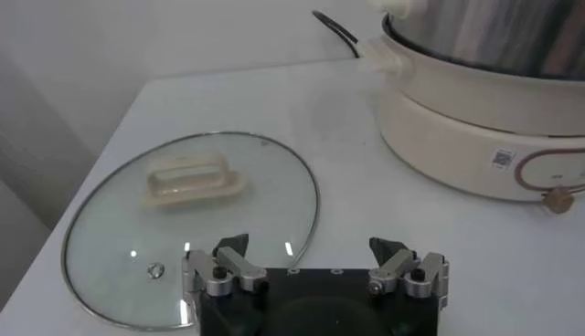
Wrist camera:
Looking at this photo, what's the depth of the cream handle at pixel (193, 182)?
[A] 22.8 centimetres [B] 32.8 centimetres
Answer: [B]
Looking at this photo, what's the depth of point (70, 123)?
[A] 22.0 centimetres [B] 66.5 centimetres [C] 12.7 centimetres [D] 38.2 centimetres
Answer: [B]
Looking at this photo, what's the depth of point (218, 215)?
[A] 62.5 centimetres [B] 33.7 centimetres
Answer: [B]
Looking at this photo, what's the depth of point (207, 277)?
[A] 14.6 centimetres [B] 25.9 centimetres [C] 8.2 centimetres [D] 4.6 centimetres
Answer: [A]
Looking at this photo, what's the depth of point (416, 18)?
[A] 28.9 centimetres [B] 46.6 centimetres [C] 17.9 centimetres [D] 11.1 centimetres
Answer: [A]
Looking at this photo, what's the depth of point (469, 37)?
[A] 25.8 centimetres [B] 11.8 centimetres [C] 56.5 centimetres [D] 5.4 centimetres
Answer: [A]
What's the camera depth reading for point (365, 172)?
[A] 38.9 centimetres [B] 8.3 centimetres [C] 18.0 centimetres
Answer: [A]
